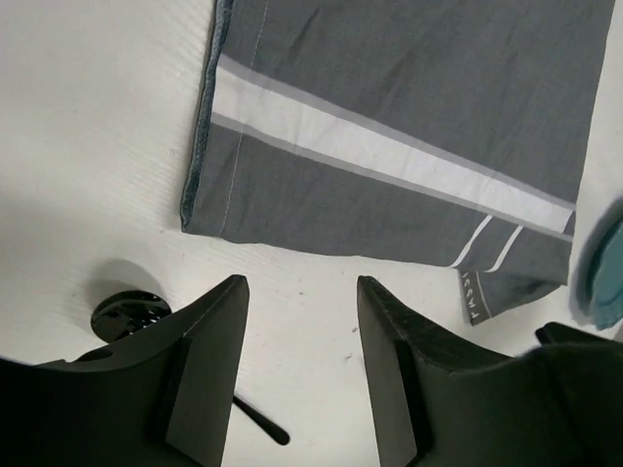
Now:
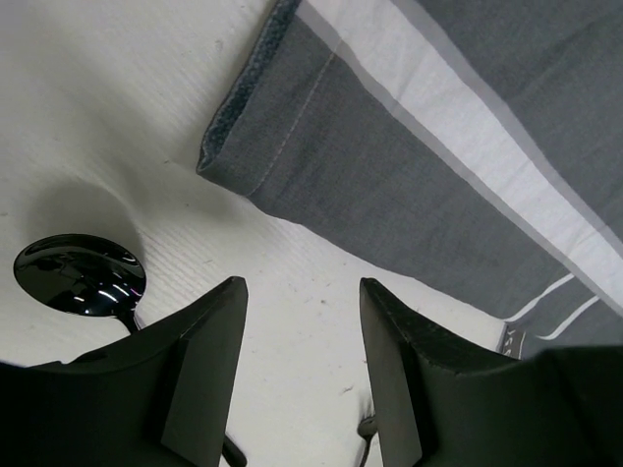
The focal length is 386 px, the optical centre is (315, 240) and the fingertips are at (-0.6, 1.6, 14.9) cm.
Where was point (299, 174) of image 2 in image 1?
[246, 212]
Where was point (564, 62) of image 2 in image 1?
[401, 80]
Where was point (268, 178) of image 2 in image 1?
[227, 221]
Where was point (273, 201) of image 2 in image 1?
[236, 234]
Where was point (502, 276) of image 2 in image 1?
[431, 234]
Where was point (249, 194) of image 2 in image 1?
[219, 234]
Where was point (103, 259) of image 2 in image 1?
[141, 303]
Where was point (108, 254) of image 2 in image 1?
[143, 298]
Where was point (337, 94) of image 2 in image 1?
[253, 156]
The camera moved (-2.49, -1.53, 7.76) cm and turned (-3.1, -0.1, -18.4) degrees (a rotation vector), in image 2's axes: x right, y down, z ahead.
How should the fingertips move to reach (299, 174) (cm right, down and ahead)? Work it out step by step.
In image 1: (246, 212)
Lens distortion: small
Without the rotation = (246, 212) rotated by (3.1, 0.1, 18.4) degrees = (262, 171)
Parallax in x = 262 − 299 = -37 px
Pixels from centre = 262 − 315 = -53 px
Depth = (focal length × move right − pixels from centre × move ahead) ÷ parallax = (386 × (-2.49) − (-53) × 7.76) ÷ (-37) = (-961.14 − (-411.28)) ÷ (-37) = -549.86 ÷ (-37) = 14.9 cm
Right of the camera = (x − centre x) × depth ÷ focal length = (299 − 315) × 14.9 ÷ 386 = -0.6 cm
Down from the camera = (y − centre y) × depth ÷ focal length = (174 − 240) × 14.9 ÷ 386 = -2.5 cm
From the fingertips = (right, down, depth) − fingertips = (-0.6, -2.5, 14.9) − (-0.6, 1.6, 14.9) = (0.0, -4.1, 0.0) cm
Between the fingers? no
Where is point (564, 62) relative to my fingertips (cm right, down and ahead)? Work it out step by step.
In image 1: (401, 80)
Lens distortion: small
Without the rotation = (401, 80) rotated by (3.1, 0.1, 18.4) degrees = (454, 92)
Parallax in x = 454 − 564 = -110 px
Pixels from centre = 454 − 315 = 139 px
Depth = (focal length × move right − pixels from centre × move ahead) ÷ parallax = (386 × (-2.49) − 139 × 7.76) ÷ (-110) = (-961.14 − 1078.64) ÷ (-110) = -2039.78 ÷ (-110) = 18.5 cm
Right of the camera ≈ 12.1 cm
Down from the camera ≈ -8.7 cm
From the fingertips = (right, down, depth) − fingertips = (12.1, -8.7, 18.5) − (-0.6, 1.6, 14.9) = (12.7, -10.3, 3.6) cm
Between the fingers? no
